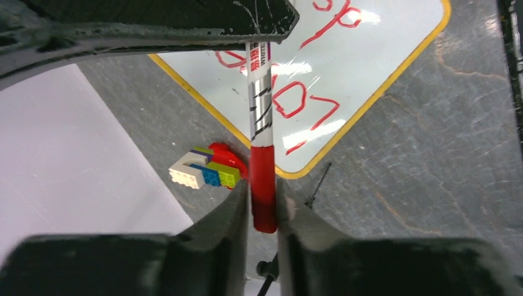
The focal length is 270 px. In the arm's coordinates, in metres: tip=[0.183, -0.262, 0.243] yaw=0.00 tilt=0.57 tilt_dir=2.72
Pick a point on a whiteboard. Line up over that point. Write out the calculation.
Whiteboard: pixel (356, 40)
Where the gripper would land: (332, 97)
Offset right in the image: about 0.003 m
Offset up in the image: about 0.040 m
Image right, in the arm's axes = (cos(yaw), sin(yaw)) = (cos(0.00), sin(0.00)) = (1.000, 0.000)
Image up, in the arm's axes = (-sin(yaw), cos(yaw)) = (0.000, 1.000)
Move = offset right * image right + offset up * image up = 0.003 * (1.000, 0.000) + 0.040 * (0.000, 1.000) = (0.003, 0.040) m
Target = tip + move = (0.183, -0.262) + (0.003, 0.040) = (0.186, -0.222) m
Length of the move = sqrt(0.003^2 + 0.040^2) = 0.040 m
Lined up before the move (within 0.02 m)? 0.040 >= 0.02, so no
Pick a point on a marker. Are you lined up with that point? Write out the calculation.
Marker: pixel (262, 174)
Where the gripper would land: (332, 97)
Offset right in the image: about 0.011 m, ignoring height (the point only appears left of the landing spot because of the viewpoint)
Offset up in the image: about 0.026 m, ignoring height (the point only appears below the landing spot because of the viewpoint)
Image right, in the arm's axes = (cos(yaw), sin(yaw)) = (cos(0.00), sin(0.00)) = (1.000, 0.000)
Image up, in the arm's axes = (-sin(yaw), cos(yaw)) = (0.000, 1.000)
Move = offset right * image right + offset up * image up = 0.011 * (1.000, 0.000) + 0.026 * (0.000, 1.000) = (0.011, 0.026) m
Target = tip + move = (0.183, -0.262) + (0.011, 0.026) = (0.194, -0.236) m
Length of the move = sqrt(0.011^2 + 0.026^2) = 0.028 m
Lined up (within 0.02 m)? 0.028 >= 0.02, so no
